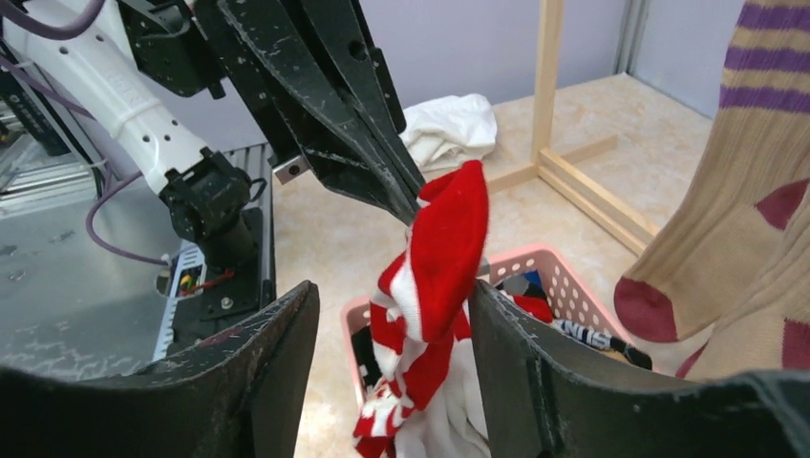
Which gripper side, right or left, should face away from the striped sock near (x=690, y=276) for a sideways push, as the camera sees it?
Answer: left
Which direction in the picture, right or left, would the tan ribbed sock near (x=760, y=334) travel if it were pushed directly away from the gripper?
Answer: right
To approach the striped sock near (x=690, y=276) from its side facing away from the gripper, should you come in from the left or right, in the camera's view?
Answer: right
